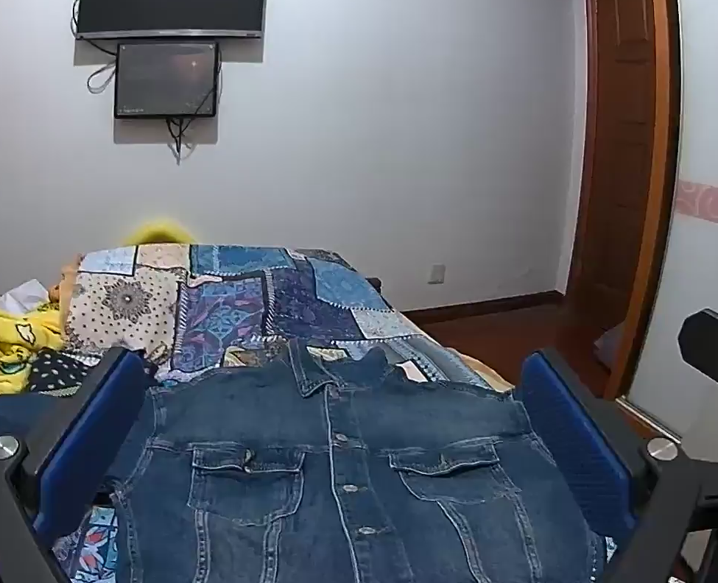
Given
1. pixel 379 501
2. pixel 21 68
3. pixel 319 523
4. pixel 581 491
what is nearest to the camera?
pixel 581 491

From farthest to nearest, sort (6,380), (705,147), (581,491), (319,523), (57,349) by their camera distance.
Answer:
1. (705,147)
2. (57,349)
3. (6,380)
4. (319,523)
5. (581,491)

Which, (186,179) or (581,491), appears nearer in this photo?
(581,491)

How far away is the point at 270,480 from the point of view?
467 mm

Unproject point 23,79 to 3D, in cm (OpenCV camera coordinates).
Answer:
(-130.9, -77.5, 125.6)

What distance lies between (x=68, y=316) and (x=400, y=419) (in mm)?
631

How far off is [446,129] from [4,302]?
1.90 m

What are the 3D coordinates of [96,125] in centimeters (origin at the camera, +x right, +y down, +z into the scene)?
(-101.2, -61.1, 144.3)

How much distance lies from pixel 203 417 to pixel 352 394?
21.9 cm

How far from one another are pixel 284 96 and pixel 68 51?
3.000 feet

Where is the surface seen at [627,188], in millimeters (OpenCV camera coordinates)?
(1364, -465, 1949)

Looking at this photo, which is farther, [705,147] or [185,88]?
[185,88]

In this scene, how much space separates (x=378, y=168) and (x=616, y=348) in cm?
131.7

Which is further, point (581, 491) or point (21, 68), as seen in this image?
point (21, 68)

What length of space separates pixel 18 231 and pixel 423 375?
1.68m

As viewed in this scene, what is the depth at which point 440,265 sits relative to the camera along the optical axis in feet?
7.29

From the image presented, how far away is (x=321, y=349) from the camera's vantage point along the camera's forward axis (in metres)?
0.86

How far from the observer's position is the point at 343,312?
3.383ft

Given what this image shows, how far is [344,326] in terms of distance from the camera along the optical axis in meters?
0.97

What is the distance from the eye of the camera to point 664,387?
48.31 inches

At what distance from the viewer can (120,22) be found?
1.28 m

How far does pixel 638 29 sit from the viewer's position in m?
1.64

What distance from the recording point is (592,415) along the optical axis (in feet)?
0.29
